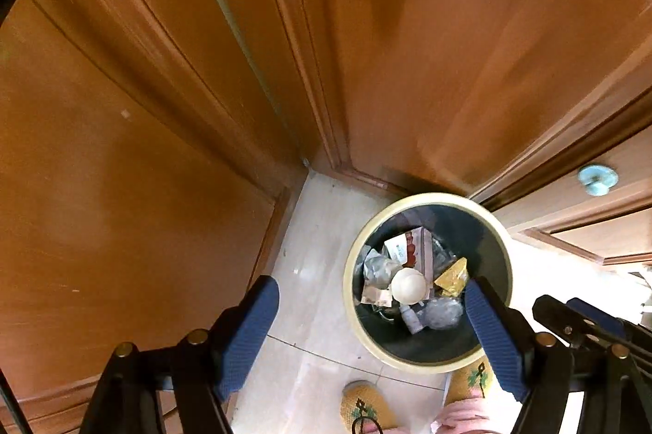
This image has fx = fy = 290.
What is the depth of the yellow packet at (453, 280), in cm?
50.1
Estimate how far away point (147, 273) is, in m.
0.18
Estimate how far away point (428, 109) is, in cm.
23.4
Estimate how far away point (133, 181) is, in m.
0.14
